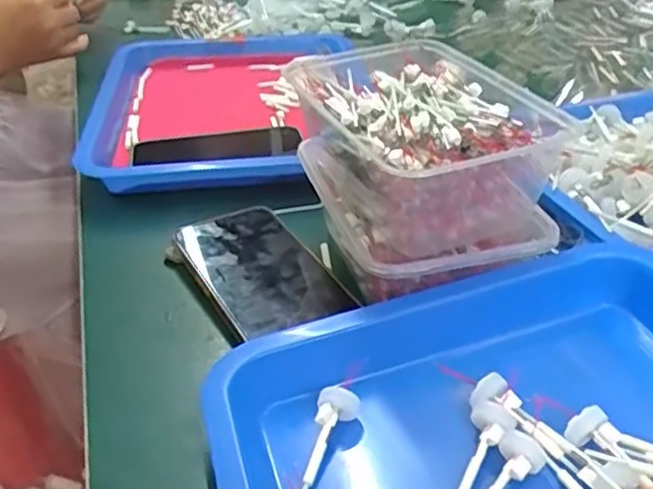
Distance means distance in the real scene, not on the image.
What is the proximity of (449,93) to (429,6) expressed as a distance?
53.5cm

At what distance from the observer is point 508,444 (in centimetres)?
31.1

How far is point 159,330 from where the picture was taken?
1.378 feet

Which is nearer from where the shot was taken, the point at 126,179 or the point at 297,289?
the point at 297,289

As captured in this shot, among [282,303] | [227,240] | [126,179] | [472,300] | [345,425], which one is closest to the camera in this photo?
[345,425]

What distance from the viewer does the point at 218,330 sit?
0.414 metres

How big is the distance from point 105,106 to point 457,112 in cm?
38.0

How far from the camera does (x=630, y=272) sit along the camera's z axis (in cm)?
38.6

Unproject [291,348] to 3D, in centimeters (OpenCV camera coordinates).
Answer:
(-1.8, 5.4, 35.8)

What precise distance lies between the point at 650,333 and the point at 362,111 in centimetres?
21.2

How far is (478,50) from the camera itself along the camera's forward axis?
820 millimetres

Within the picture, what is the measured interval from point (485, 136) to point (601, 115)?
0.219 m

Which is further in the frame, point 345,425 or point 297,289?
point 297,289

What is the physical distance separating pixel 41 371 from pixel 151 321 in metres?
0.461

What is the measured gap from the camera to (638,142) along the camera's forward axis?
46.6 centimetres

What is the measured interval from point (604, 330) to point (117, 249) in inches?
13.51

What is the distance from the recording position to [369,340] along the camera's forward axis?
14.53 inches

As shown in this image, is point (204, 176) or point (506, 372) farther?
point (204, 176)

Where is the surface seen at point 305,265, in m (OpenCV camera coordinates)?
(-0.014, 0.014, 0.453)

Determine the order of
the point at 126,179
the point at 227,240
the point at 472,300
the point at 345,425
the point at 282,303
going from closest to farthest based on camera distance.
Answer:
the point at 345,425, the point at 472,300, the point at 282,303, the point at 227,240, the point at 126,179

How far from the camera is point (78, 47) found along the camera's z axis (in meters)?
0.783

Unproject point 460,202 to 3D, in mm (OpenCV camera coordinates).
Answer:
(77, -24, 397)

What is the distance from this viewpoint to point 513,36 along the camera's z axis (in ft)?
2.859
